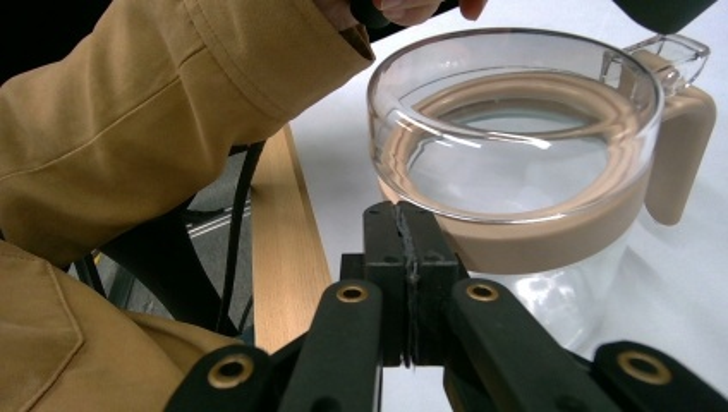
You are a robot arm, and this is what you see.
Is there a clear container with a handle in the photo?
Yes, there is a clear container with a handle.

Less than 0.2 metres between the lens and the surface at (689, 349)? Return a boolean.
True

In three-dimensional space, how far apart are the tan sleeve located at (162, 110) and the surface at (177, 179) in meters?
0.049 metres.

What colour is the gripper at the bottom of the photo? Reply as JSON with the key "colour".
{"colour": "black"}

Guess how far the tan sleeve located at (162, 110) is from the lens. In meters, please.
0.204 metres.

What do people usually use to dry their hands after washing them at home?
A towel

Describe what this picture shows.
A black gripper is in front of a clear jug with a beige band and handle on a white surface, next to a person in a tan garment.

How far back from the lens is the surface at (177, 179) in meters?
0.237 metres.

